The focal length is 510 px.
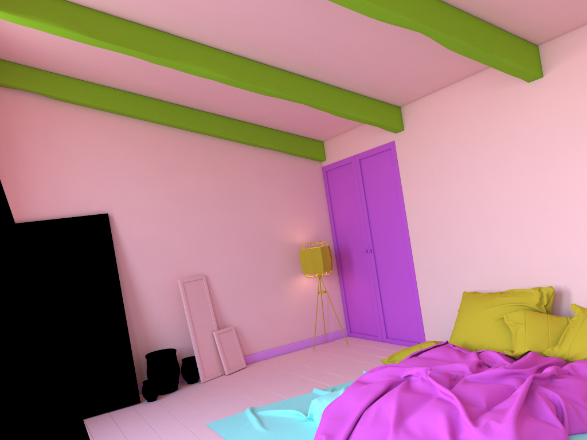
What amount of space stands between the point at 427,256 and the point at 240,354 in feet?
8.84

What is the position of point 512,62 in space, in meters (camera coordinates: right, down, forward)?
(1.85, -1.38, 4.28)

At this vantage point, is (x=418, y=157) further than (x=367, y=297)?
No

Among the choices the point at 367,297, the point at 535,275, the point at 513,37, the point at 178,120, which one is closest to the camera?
the point at 513,37

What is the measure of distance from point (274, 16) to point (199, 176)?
287cm

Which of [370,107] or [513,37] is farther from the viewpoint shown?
[370,107]

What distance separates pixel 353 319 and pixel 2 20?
559cm

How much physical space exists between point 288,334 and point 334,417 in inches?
139

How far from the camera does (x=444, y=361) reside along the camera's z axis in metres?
4.20

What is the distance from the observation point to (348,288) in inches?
295

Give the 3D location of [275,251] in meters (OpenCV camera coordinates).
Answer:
(-0.25, 0.36, 7.17)

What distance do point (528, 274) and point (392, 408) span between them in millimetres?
2270

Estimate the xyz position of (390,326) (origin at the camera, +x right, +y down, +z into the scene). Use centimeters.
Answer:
(129, 134, 674)

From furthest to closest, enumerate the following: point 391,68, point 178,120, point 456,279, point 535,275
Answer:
point 178,120 > point 456,279 > point 391,68 > point 535,275

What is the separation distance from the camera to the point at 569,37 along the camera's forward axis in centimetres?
422

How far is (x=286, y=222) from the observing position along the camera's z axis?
7304 mm

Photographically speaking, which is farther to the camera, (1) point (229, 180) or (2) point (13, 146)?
(1) point (229, 180)

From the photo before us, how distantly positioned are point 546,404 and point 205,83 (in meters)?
4.63

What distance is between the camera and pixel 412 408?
3.36 m

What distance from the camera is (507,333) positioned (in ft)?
14.6

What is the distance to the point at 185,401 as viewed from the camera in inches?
217

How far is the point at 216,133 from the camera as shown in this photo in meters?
6.77

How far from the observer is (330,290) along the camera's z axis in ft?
24.8
